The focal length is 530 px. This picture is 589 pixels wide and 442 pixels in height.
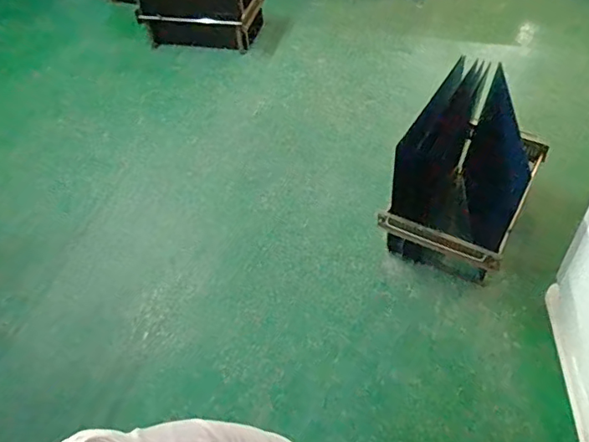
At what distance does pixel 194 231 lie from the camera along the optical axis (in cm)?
210.3

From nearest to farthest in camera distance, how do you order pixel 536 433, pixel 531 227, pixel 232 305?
pixel 536 433, pixel 232 305, pixel 531 227

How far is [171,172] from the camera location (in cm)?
232.9

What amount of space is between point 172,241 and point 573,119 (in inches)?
70.82

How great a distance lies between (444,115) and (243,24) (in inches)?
54.76

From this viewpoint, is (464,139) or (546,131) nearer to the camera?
(464,139)

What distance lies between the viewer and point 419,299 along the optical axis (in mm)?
1777

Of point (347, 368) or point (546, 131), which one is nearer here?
point (347, 368)

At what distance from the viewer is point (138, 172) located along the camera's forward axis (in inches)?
91.84

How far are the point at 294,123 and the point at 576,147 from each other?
124.3cm

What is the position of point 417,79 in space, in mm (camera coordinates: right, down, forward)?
(577, -660, 2398)

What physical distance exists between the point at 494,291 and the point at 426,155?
0.523 meters

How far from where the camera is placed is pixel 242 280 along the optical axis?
1916 millimetres

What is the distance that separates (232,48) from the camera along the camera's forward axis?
2813 mm

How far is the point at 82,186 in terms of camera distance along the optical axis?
2.266 meters

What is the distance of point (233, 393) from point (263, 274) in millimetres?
432

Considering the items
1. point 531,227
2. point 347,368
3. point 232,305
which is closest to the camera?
point 347,368

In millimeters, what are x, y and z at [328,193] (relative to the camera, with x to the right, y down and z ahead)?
(143, -115, 2185)

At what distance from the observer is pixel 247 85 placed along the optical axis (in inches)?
105.56

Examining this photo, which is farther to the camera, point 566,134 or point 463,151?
point 566,134

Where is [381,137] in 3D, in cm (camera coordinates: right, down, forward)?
(38.9, -37.1, 230.0)

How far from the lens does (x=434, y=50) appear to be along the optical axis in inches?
98.94

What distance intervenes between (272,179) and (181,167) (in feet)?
1.366
